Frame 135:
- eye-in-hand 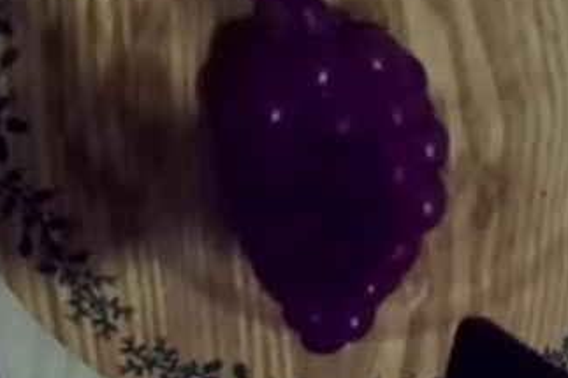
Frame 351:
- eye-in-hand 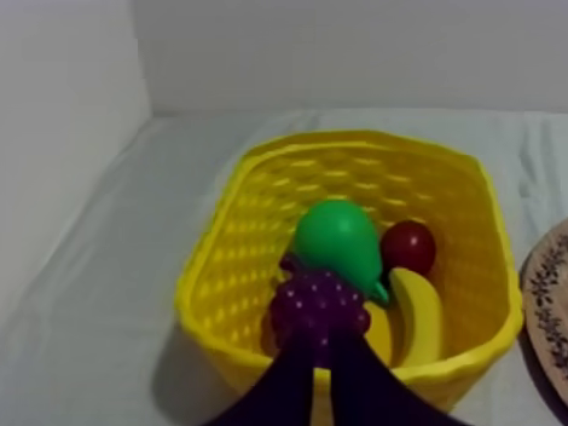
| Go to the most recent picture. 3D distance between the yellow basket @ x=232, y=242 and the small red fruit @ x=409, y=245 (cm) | 14.2 |
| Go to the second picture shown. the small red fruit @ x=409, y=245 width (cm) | 4.6 |
